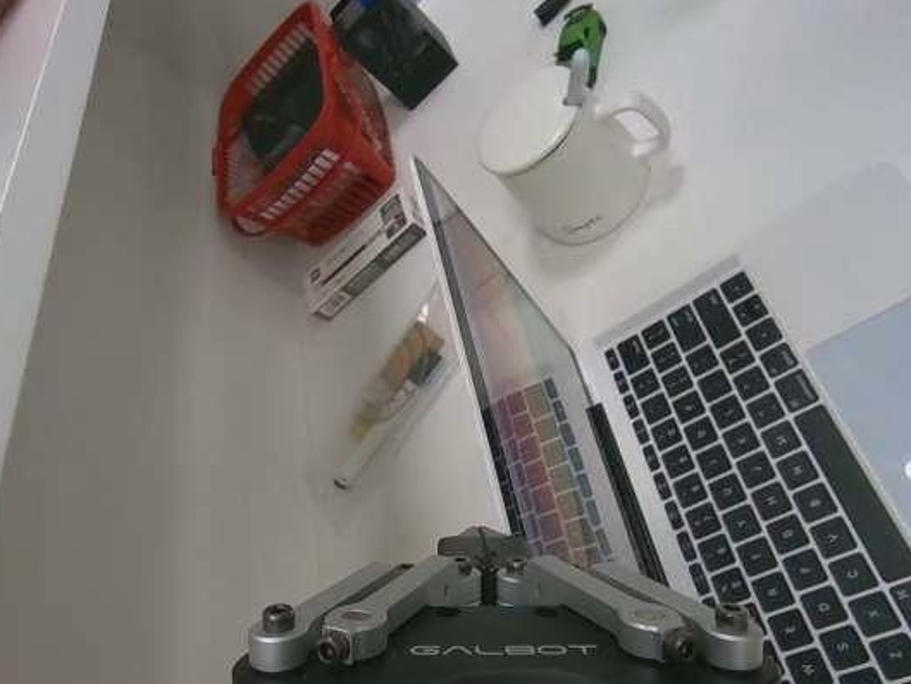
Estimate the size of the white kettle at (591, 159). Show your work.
Real size ≈ 11.7 cm
Opposite edges: (519, 87), (636, 204)
Size in pixels = √((636 − 519)² + (204 − 87)²) = 165 px
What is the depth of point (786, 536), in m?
0.344
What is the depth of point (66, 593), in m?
0.409
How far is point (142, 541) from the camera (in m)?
0.464
